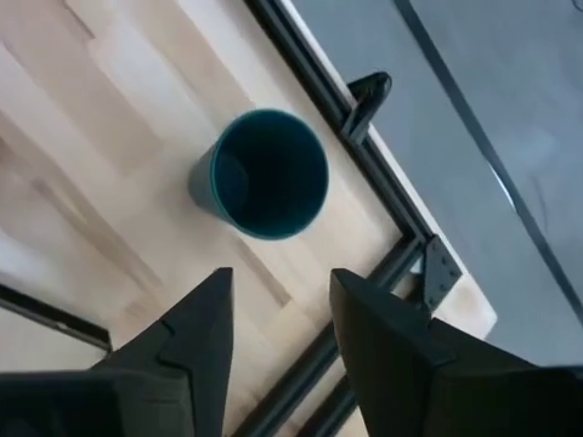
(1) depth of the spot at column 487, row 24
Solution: 1.781 metres
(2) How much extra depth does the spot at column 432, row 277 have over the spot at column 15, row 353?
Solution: 0.204 metres
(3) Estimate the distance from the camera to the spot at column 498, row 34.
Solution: 1.814 metres
